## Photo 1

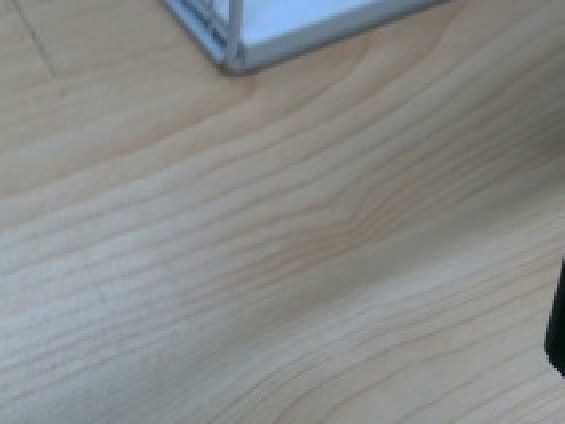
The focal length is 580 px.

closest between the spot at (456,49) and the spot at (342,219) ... the spot at (342,219)
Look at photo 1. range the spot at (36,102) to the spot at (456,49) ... 165 mm
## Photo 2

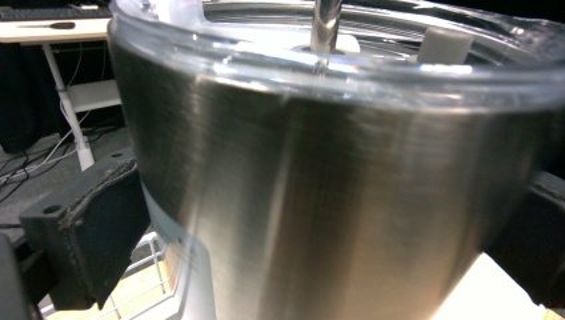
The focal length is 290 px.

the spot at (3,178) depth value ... 1521 mm
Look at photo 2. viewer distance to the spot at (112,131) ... 1871 mm
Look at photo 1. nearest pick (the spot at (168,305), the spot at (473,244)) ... the spot at (168,305)
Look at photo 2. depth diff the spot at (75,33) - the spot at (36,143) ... -649 mm
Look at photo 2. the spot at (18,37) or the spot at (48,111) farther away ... the spot at (48,111)
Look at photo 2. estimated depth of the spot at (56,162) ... 1669 mm
